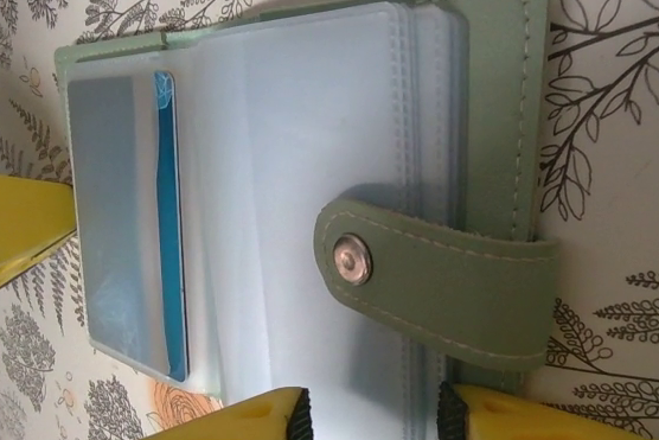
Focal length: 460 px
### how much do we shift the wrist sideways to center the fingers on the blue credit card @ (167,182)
55 mm to the left

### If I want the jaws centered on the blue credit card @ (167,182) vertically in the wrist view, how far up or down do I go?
32 mm up

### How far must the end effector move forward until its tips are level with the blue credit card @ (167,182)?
47 mm

